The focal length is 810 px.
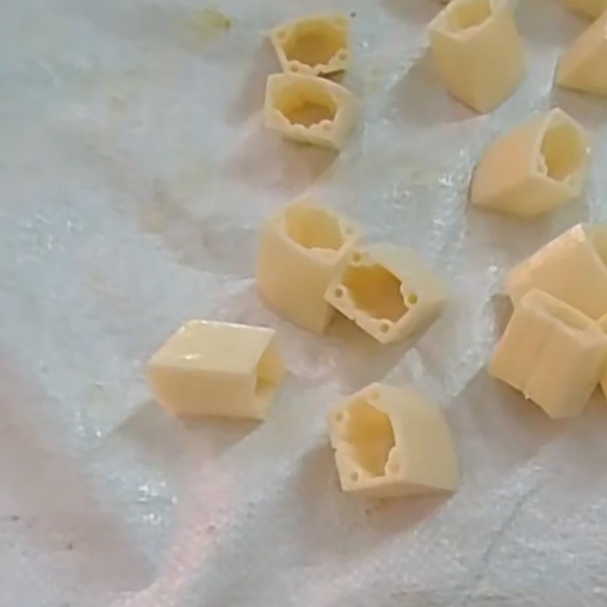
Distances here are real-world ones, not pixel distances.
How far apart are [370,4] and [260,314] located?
0.606 feet

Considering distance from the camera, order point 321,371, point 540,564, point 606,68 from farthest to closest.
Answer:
point 606,68 → point 321,371 → point 540,564

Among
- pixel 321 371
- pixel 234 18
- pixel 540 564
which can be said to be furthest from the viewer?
pixel 234 18

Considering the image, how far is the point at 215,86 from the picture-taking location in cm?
39.6

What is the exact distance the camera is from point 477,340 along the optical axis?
0.322 metres

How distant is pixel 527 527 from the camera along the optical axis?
0.937ft

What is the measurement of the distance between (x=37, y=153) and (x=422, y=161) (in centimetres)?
17.1

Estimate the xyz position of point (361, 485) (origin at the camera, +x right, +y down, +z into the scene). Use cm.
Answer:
(2.0, 6.2, 27.1)

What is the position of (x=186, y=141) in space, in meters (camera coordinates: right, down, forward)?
(-0.053, -0.073, 0.378)

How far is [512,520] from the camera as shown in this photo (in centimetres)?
28.7

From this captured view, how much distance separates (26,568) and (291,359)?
12.4 cm

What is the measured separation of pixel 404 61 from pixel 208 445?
0.209 meters

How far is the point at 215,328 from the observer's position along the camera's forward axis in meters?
0.295

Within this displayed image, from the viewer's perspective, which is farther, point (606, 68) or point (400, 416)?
point (606, 68)

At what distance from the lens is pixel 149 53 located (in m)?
0.401

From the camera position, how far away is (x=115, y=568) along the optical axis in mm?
291

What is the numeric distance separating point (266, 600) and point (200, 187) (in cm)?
17.9

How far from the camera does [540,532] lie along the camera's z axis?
284 millimetres

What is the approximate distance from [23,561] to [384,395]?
0.146m

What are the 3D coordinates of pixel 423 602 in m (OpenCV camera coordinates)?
(0.042, 0.106, 0.277)

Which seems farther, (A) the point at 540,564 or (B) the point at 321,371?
(B) the point at 321,371

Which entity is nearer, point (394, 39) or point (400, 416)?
point (400, 416)

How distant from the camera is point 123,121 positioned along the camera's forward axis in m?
0.381
